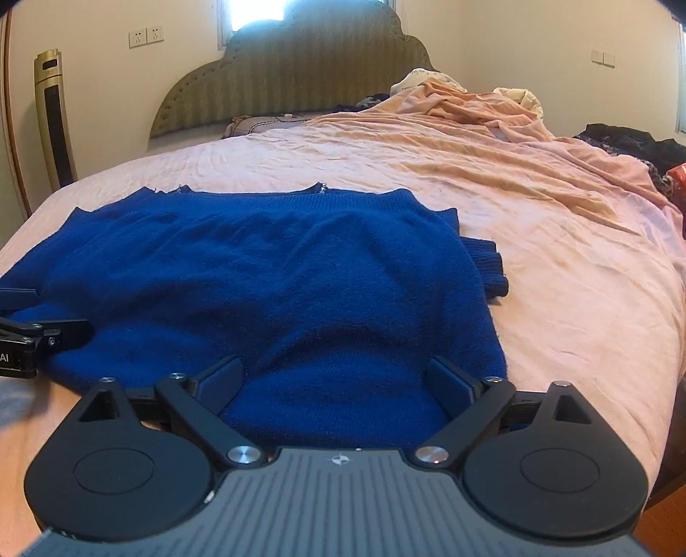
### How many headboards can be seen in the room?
Just one

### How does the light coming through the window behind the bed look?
Very bright and overexposed

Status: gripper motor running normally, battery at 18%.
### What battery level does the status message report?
The battery is at 18%.

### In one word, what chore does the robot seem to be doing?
Folding

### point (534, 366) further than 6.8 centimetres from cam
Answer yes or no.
Yes.

